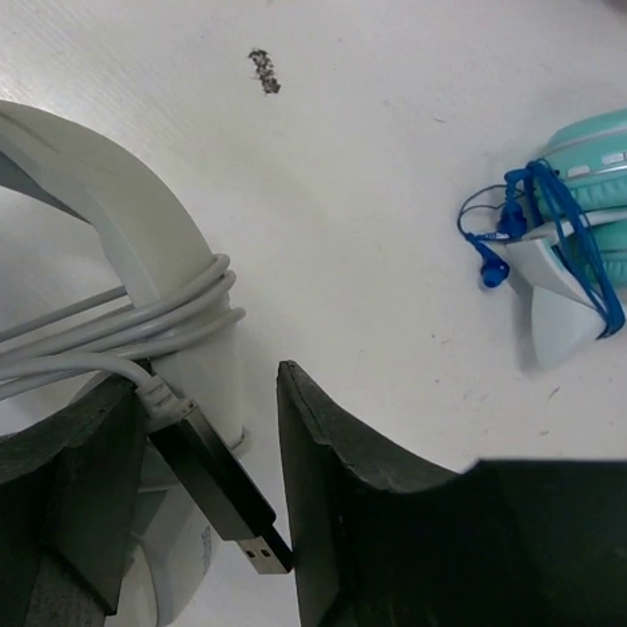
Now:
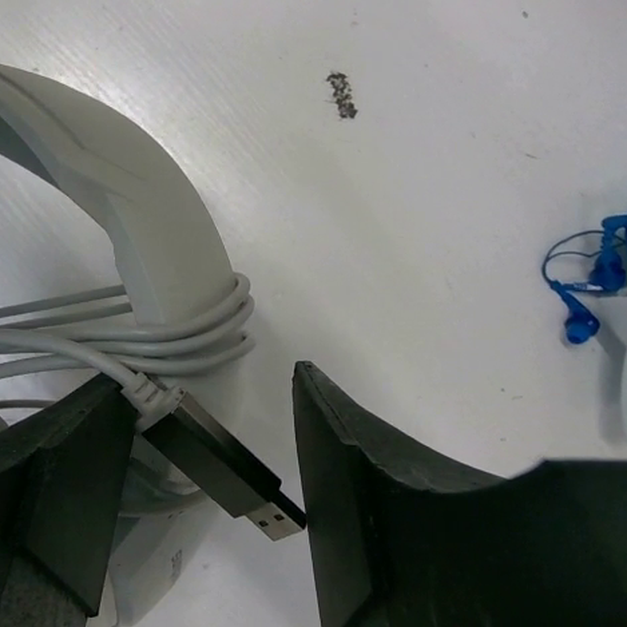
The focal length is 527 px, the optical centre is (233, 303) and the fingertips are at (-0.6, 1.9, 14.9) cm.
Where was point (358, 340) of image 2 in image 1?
[303, 305]
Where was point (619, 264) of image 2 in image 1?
[521, 213]
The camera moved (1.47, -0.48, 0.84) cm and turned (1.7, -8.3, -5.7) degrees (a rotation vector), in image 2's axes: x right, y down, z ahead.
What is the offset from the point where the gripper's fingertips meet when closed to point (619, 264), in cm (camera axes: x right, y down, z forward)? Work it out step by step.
Same point in image 1: (521, 213)
Lens distortion: small, but the parallax is too slight for a reliable depth
Estimated depth ≈ 28.8 cm
Right of the camera ≈ 21.4 cm
Down from the camera ≈ -2.2 cm
From the fingertips = (right, down, depth) − fingertips = (21.4, -2.2, 28.8) − (-0.6, 1.9, 14.9) = (22.0, -4.1, 13.9) cm
Is that point where the fingertips would close? no
